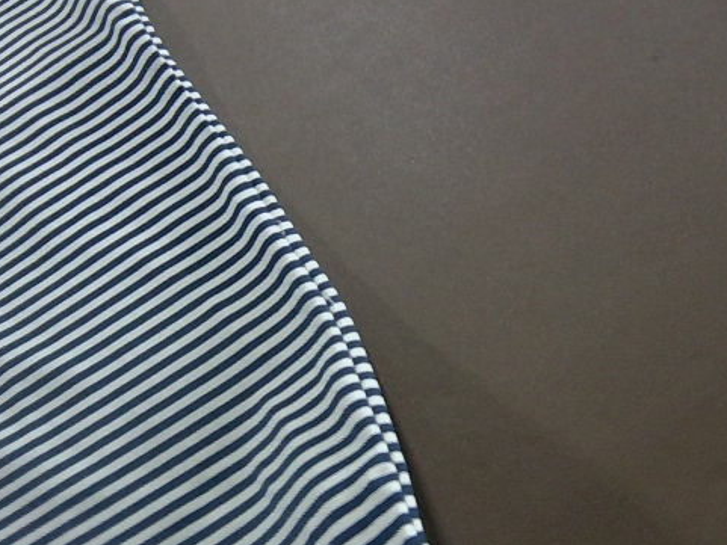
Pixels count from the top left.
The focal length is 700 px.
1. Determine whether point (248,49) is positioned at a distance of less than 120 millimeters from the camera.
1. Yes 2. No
2
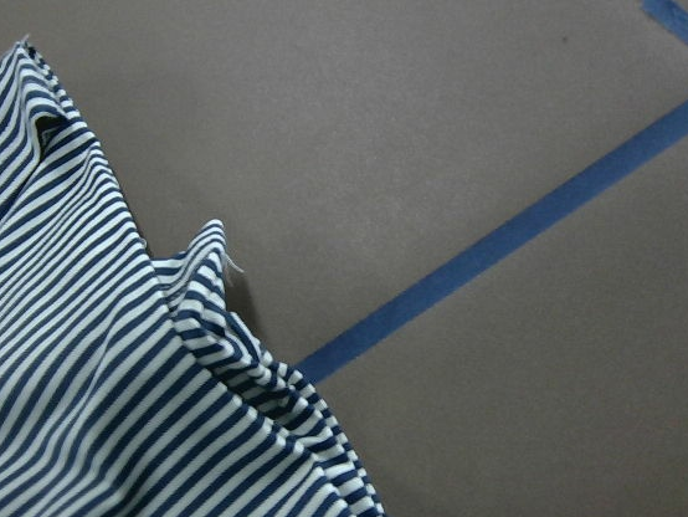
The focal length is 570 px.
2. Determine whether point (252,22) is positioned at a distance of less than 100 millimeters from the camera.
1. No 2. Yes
1
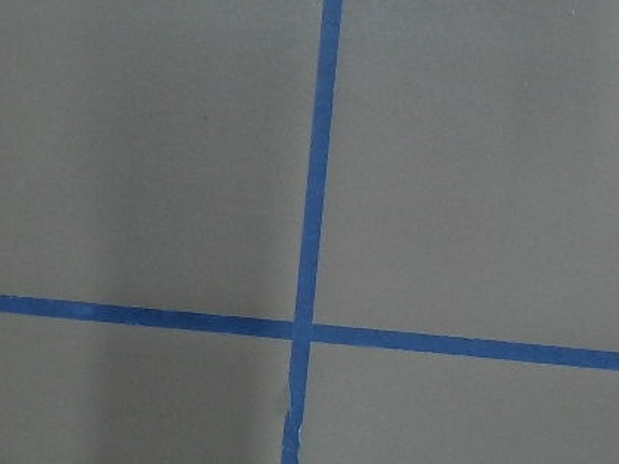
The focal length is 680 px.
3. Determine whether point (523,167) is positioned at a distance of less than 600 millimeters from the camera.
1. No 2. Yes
2
